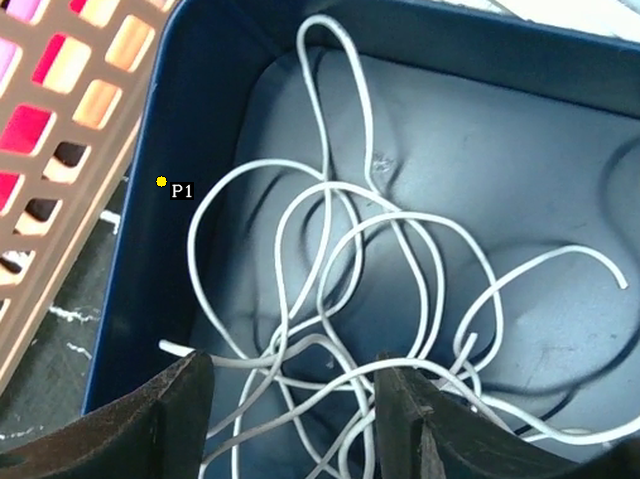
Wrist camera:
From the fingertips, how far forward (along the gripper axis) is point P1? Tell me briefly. 1.2in or so.
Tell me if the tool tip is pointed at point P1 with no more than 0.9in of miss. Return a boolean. False
